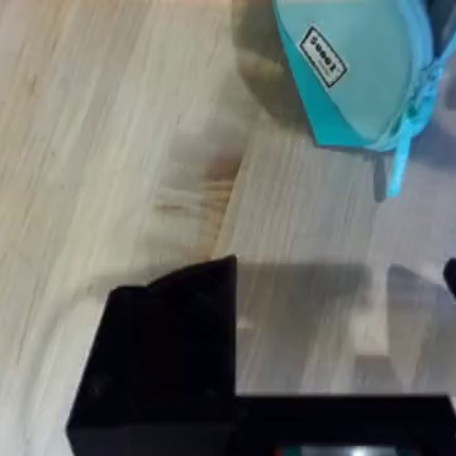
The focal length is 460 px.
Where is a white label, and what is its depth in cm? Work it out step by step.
Location: (324, 53)
Edges: (304, 36), (339, 80)
Size in pixels = √((339 - 304)² + (80 - 36)²) = 56 px
Physical size ≈ 3.4 cm
Depth = focal length · physical size / size in pixels = 460 · 3.4 / 56 = 27.9 cm
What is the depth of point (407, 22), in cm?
22.4
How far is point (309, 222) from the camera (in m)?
0.289
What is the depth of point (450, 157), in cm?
29.5
